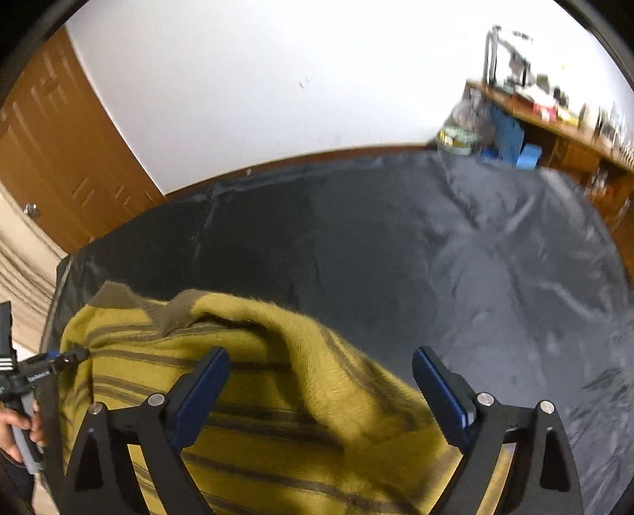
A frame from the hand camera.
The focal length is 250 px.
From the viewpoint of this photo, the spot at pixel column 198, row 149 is 124.3 cm away.
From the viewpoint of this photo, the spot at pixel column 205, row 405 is 7.6 cm away.
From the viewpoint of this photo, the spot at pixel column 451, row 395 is 6.7 cm away.
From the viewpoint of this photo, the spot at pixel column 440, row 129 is 117.3 cm away.
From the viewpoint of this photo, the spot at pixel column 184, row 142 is 118.7 cm away.
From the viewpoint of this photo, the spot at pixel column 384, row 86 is 100.1 cm away.
